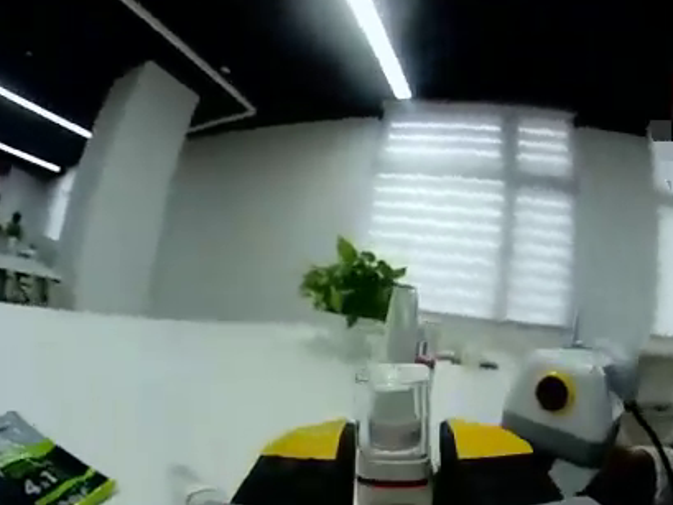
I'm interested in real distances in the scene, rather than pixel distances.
need distance point (148,125) to point (339,397)
Tell me briefly.
Best guess: 2.84 meters.
I'd like to know the distance between point (242,99) and point (295,168). Tell me briefly.
Just about 0.90 meters.
In this picture, how far from the camera is point (148,125)? Answer in a sentence.
That's 2.52 meters.
How far is point (242,99) from where the picture was taken? Tell me briefly.
Estimated at 3.09 meters.
how far apart point (231,171) and point (285,310)
Tell me briefly.
Close to 1.60 meters.
